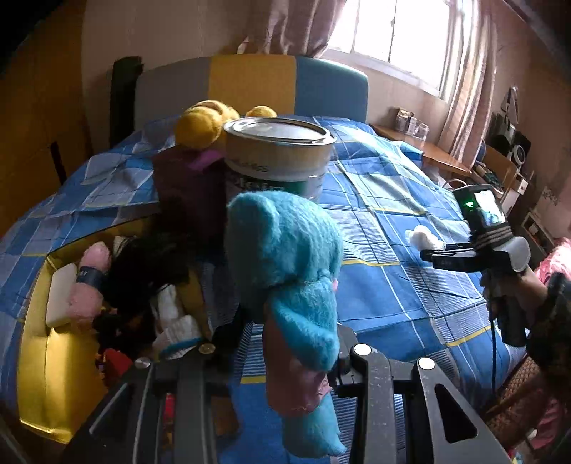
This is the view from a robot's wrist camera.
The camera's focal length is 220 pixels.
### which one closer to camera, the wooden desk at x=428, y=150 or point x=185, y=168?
That would be point x=185, y=168.

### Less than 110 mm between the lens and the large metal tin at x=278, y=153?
no

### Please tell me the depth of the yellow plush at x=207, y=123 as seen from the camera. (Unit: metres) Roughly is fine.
0.22 m.

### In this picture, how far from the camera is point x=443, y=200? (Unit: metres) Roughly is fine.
Estimated at 0.54 m.

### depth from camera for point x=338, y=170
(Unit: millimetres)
Its depth is about 553 mm.

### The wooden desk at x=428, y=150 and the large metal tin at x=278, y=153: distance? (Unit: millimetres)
1261 mm

